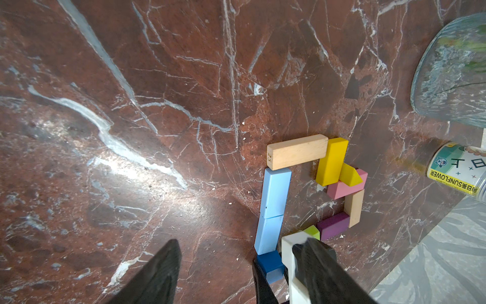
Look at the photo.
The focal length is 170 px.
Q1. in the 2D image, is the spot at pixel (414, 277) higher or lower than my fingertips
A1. lower

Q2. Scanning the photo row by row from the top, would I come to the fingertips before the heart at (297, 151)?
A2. no

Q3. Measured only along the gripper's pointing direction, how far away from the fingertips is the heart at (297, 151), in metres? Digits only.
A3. 0.112

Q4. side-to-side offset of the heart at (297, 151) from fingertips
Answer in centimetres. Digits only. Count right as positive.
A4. 6.3

